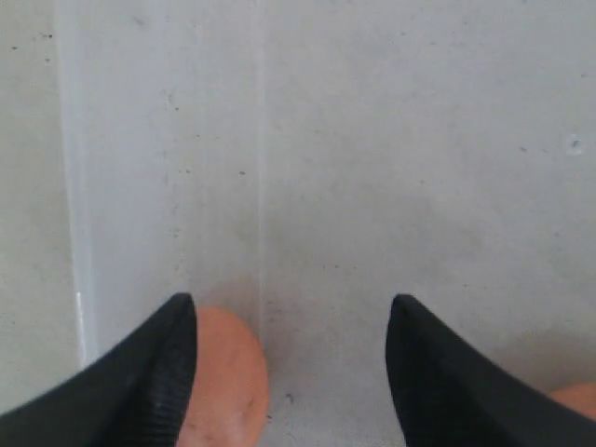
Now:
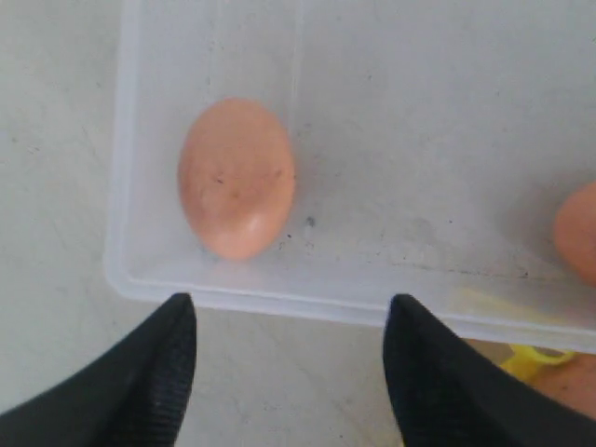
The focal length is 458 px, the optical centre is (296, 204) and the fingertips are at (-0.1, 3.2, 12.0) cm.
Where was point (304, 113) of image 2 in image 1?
[274, 300]
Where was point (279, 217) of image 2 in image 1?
[255, 437]
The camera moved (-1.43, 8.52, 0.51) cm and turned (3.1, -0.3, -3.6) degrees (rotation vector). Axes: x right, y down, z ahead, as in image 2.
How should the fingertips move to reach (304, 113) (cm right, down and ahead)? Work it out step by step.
In image 1: (274, 300)
Lens distortion: small
With the camera's turn undone = (274, 300) rotated by (-3.1, 0.3, 3.6) degrees = (269, 325)
Parallax in y = 325 - 113 = 212 px
Pixels from centre = 325 - 204 = 121 px
Depth = (focal length · move down - pixels from centre · move ahead) / parallax = (458 · 8.52 - 121 · 0.51) / 212 = (3902.16 - 61.71) / 212 = 3840.45 / 212 = 18.1 cm
Right of the camera = (x - centre x) · depth / focal length = (304 - 296) · 18.1 / 458 = 0.3 cm
Down from the camera = (y - centre y) · depth / focal length = (113 - 204) · 18.1 / 458 = -3.6 cm
Offset = (right, down, depth) - fingertips = (0.3, -3.6, 18.1) - (-0.1, 3.2, 12.0) = (0.4, -6.8, 6.1) cm
Would closing now pinch that exact spot? no
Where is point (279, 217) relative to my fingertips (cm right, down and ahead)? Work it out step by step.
In image 1: (255, 437)
Lens distortion: small
With the camera's turn undone = (255, 437) rotated by (-3.1, 0.3, 3.6) degrees = (240, 466)
Parallax in y = 466 - 217 = 249 px
Pixels from centre = 466 - 204 = 262 px
Depth = (focal length · move down - pixels from centre · move ahead) / parallax = (458 · 8.52 - 262 · 0.51) / 249 = (3902.16 - 133.62) / 249 = 3768.54 / 249 = 15.1 cm
Right of the camera = (x - centre x) · depth / focal length = (279 - 296) · 15.1 / 458 = -0.6 cm
Down from the camera = (y - centre y) · depth / focal length = (217 - 204) · 15.1 / 458 = 0.4 cm
Offset = (right, down, depth) - fingertips = (-0.6, 0.4, 15.1) - (-0.1, 3.2, 12.0) = (-0.5, -2.8, 3.1) cm
Would closing now pinch that exact spot? no
